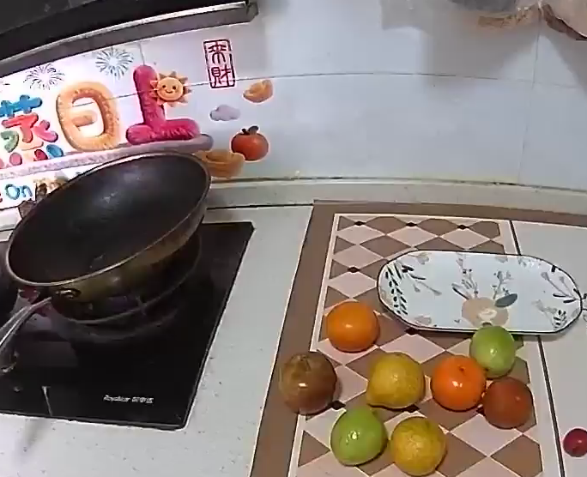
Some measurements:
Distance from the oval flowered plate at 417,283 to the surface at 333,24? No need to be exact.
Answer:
41 centimetres
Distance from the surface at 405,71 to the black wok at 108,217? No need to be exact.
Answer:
51 centimetres
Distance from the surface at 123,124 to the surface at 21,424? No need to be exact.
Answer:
53 centimetres
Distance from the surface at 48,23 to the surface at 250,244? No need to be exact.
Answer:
49 centimetres
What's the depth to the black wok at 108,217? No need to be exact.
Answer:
82 centimetres
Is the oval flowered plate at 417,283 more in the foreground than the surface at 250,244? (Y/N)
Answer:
Y
